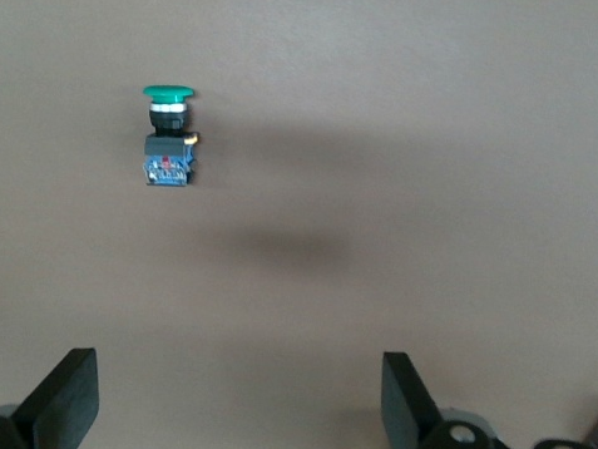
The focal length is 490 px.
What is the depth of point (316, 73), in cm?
38.9
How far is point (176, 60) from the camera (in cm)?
39.6
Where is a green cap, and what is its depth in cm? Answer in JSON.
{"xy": [163, 94], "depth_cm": 37.1}
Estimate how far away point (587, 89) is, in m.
0.375
